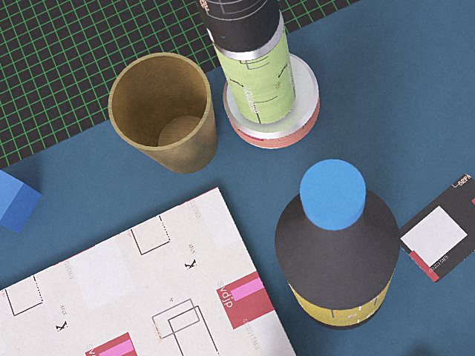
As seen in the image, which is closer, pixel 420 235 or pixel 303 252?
pixel 303 252

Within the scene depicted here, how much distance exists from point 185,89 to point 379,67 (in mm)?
182

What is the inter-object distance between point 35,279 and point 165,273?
11.8cm

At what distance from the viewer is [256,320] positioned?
60.9 cm

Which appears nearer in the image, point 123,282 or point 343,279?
point 343,279

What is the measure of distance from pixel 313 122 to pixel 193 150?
4.78 inches

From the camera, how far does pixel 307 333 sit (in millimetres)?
613

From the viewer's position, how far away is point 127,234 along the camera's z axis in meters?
0.647

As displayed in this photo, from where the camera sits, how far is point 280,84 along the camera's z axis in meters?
0.567

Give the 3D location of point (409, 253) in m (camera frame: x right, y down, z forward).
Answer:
(0.146, 0.064, 0.618)

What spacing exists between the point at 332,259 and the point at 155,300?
0.871 feet

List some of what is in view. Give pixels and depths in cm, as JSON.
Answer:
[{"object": "bottle", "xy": [337, 246], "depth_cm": 38.2}]

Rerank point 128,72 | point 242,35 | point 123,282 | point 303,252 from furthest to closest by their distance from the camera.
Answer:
point 123,282 → point 128,72 → point 242,35 → point 303,252

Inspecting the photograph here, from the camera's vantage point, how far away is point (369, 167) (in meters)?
0.646

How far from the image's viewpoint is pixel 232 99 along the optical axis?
64.5 cm

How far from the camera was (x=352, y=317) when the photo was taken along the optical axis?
514 millimetres

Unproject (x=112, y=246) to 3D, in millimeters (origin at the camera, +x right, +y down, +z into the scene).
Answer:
(-111, 61, 645)

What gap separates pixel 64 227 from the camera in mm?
671
